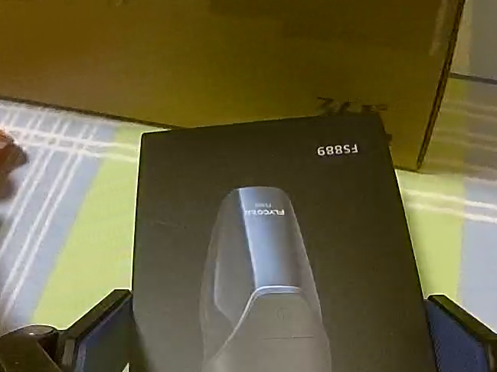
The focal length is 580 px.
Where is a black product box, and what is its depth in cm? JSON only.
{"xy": [283, 340], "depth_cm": 12.5}
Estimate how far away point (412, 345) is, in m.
0.124
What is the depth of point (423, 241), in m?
0.205
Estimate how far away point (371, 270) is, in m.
0.136
